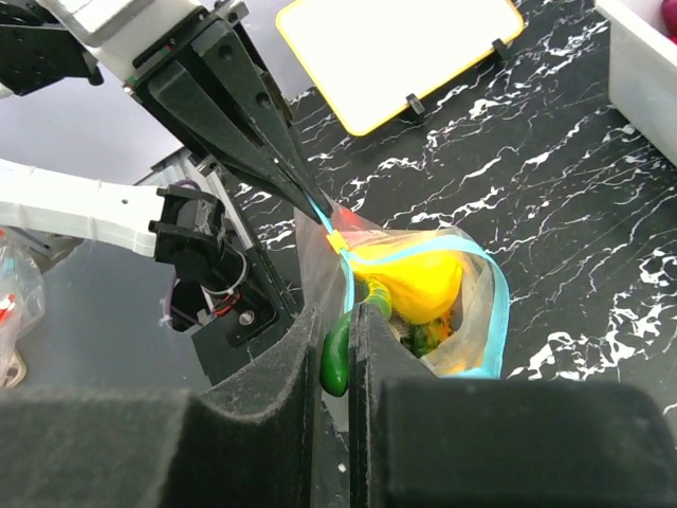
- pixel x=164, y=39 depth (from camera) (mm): 246
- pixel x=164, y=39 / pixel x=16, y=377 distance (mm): 616
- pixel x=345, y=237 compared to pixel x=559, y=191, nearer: pixel x=345, y=237
